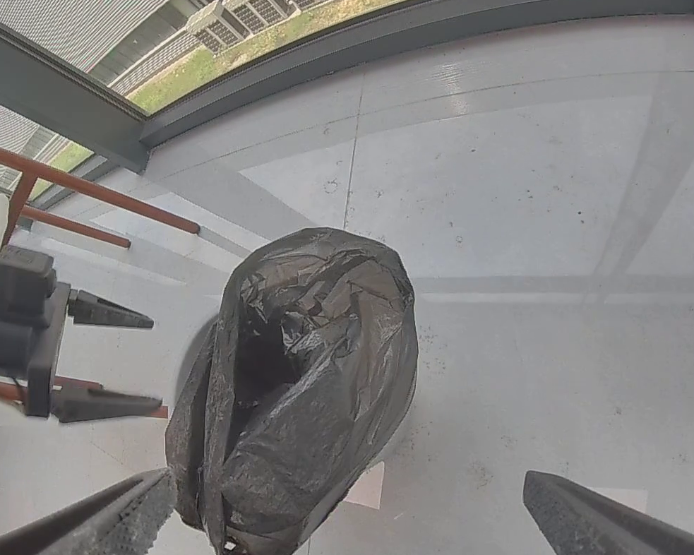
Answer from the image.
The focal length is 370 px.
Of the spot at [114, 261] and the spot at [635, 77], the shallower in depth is the spot at [635, 77].
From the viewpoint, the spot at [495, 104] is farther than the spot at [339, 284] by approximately 10 in.
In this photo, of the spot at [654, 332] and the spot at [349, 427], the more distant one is the spot at [654, 332].
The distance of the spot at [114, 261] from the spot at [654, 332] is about 51 in.
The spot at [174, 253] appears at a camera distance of 34 in.
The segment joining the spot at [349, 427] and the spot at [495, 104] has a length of 21 in.
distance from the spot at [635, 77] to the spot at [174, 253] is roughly 39 in
